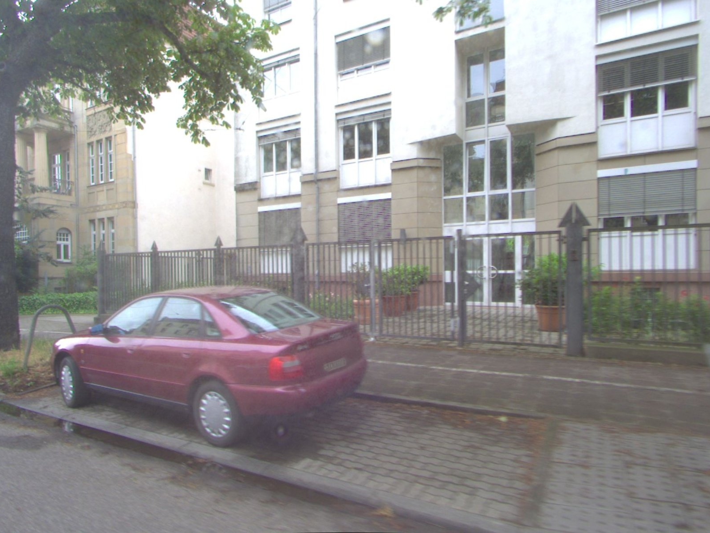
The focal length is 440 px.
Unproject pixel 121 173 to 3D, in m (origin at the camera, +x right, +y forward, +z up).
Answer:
(-11.97, 22.17, 4.55)

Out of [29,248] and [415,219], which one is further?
[29,248]

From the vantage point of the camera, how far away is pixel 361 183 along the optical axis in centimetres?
1572

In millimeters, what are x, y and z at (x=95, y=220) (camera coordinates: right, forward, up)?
(-14251, 23627, 2393)

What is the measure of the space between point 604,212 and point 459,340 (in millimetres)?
6752

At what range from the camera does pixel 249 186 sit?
17.9 m

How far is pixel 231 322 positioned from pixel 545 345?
5878 mm

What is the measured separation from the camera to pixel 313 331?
4155 mm

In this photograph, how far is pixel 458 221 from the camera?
15294mm

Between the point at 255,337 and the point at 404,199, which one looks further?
the point at 404,199

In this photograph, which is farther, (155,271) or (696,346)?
(155,271)

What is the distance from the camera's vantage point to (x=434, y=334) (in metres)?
8.68

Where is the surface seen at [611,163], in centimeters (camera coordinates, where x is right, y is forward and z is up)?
(687, 1188, 264)

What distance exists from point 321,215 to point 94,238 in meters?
15.1

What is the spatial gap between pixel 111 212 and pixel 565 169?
69.7 ft

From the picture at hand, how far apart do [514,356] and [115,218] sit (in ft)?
72.6

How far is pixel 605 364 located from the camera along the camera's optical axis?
6.45 meters

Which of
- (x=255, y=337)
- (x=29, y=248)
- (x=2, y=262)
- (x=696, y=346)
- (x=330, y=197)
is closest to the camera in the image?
(x=255, y=337)

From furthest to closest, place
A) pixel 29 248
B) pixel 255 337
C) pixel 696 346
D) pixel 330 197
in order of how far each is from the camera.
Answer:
pixel 29 248 → pixel 330 197 → pixel 696 346 → pixel 255 337

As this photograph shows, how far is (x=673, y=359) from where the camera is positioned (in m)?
6.30

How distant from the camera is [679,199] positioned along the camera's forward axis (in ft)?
36.8

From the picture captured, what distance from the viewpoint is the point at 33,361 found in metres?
7.03

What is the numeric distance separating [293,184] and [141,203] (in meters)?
10.2
